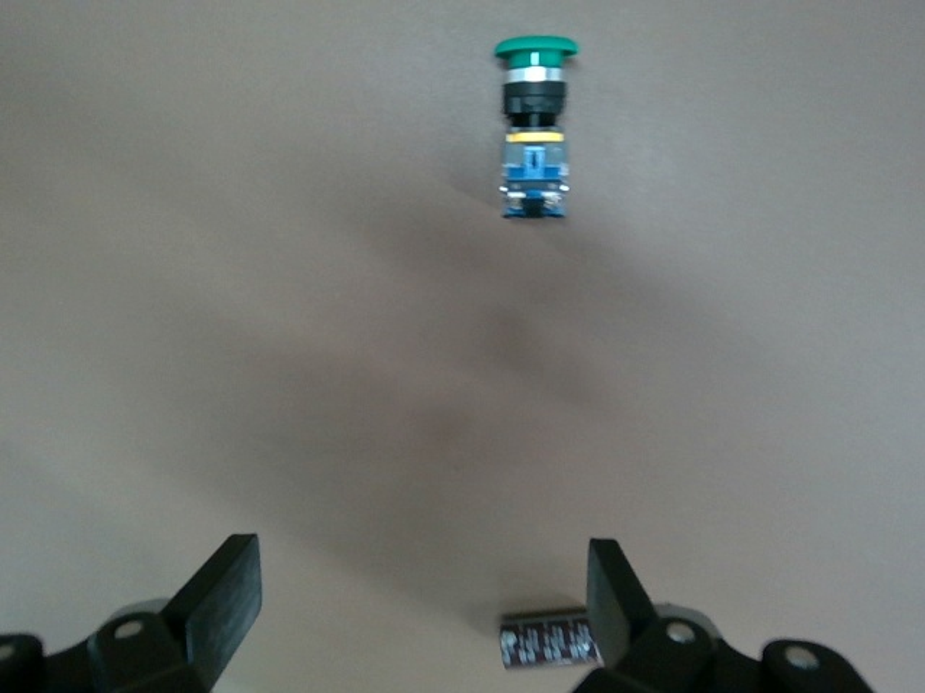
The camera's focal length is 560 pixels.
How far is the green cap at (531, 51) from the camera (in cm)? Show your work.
True size ≈ 3.7 cm
Opposite edges: (494, 53), (577, 50)
Apparent size = sqrt((577 - 494)^2 + (53 - 50)^2) = 83 px
Distance from the camera = focal length * true size / apparent size = 560 * 3.7 / 83 = 25.0 cm
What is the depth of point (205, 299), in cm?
32.7
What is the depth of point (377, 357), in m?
0.327
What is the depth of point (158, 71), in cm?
28.9
